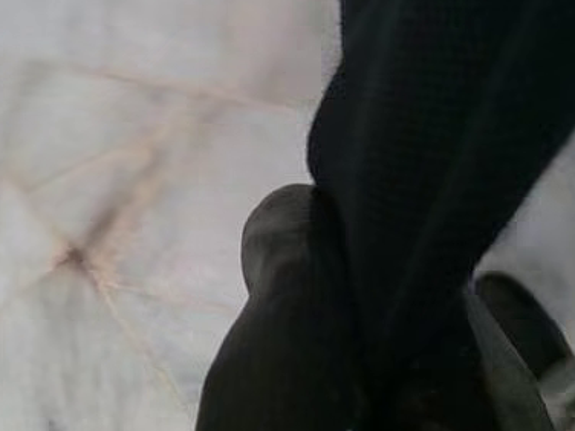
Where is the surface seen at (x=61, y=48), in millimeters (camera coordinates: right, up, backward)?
(-273, 203, -742)

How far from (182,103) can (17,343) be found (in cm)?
35.7

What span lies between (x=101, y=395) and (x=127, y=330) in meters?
0.083

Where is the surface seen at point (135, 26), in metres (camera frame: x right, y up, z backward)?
(-0.177, 0.220, -0.712)

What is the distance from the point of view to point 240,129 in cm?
67.9

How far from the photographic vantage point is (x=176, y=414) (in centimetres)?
69.7

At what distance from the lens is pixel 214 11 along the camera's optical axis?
68.6 cm

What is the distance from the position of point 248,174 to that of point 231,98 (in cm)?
8.7

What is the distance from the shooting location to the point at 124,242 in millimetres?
711

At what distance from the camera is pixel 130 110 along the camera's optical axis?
0.710 meters

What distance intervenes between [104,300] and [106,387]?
0.101 meters

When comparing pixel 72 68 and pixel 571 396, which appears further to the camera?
pixel 72 68

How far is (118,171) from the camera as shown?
71.3cm

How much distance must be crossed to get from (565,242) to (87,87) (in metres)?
0.553

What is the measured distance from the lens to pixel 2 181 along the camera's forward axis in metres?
0.758

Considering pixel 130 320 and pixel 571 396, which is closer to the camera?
pixel 571 396

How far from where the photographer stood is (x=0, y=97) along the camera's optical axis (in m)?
0.767

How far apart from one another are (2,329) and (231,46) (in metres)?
0.443

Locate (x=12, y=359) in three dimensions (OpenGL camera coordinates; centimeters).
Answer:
(-33.5, -17.7, -75.7)

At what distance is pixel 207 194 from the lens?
2.259 feet
